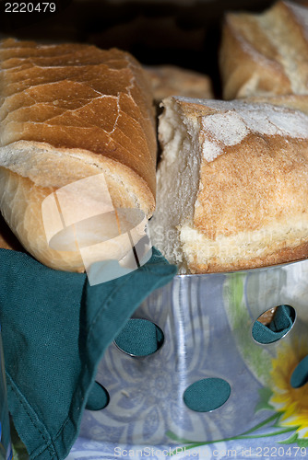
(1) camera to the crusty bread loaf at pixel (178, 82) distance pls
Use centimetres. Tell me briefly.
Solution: Roughly 70.1 centimetres from the viewpoint.
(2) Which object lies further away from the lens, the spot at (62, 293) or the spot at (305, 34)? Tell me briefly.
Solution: The spot at (305, 34) is further away.
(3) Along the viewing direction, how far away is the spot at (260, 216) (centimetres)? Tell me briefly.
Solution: I'd estimate 50.6 centimetres.
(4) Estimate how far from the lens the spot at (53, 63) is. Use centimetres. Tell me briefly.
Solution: About 55.3 centimetres from the camera.
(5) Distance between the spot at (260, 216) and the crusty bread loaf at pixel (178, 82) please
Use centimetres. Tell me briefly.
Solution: Close to 24.1 centimetres.
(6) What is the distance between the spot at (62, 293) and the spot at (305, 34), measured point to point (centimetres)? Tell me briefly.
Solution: Looks like 34.5 centimetres.
